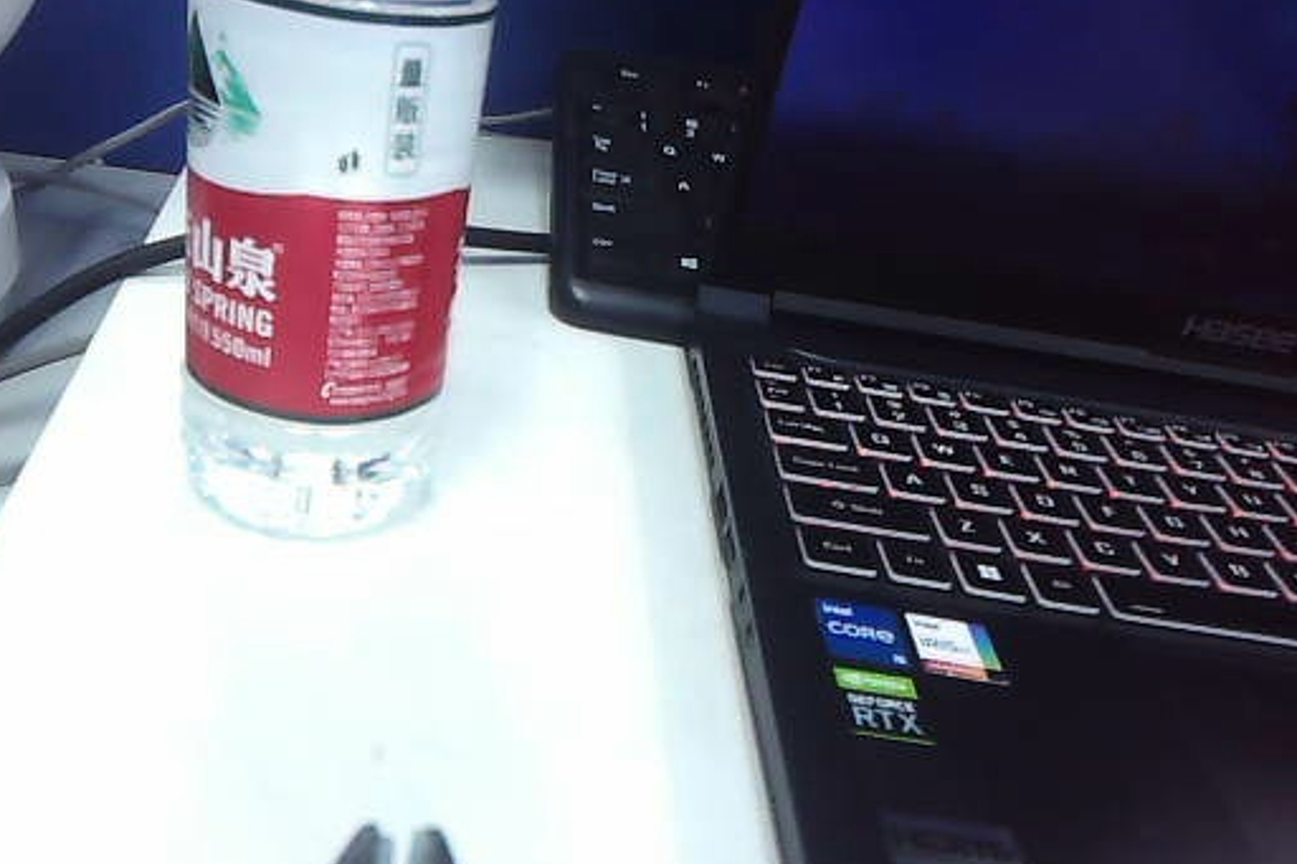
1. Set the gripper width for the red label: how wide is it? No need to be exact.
about 56 millimeters
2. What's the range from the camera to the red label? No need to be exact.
about 241 millimeters
